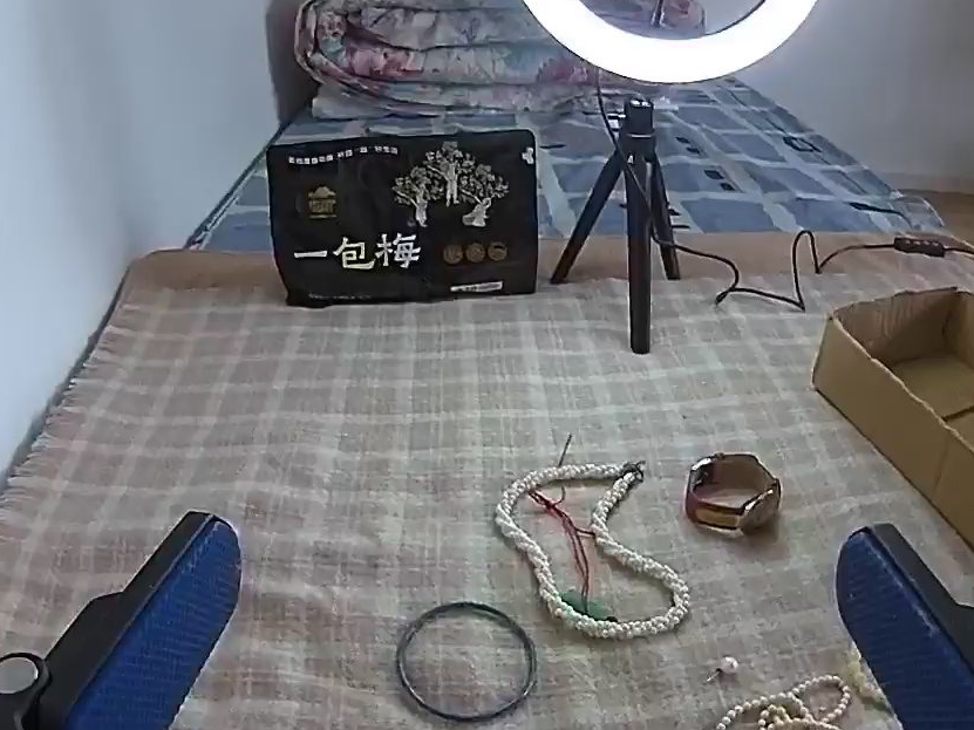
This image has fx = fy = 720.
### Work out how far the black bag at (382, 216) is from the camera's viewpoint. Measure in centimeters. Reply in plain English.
The distance between the lens and the black bag at (382, 216) is 61.5 cm.

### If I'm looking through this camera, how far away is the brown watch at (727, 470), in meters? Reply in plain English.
The depth of the brown watch at (727, 470) is 0.445 m.

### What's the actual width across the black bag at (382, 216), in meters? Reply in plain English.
The width across the black bag at (382, 216) works out to 0.145 m.

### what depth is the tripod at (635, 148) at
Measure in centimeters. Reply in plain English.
The tripod at (635, 148) sits 58.0 cm from the camera.

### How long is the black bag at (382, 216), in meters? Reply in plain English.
Along its longest axis, the black bag at (382, 216) measures 0.235 m.

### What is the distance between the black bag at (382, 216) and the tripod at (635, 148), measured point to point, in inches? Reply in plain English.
A string stretched from the black bag at (382, 216) to the tripod at (635, 148) would measure 8.8 in.

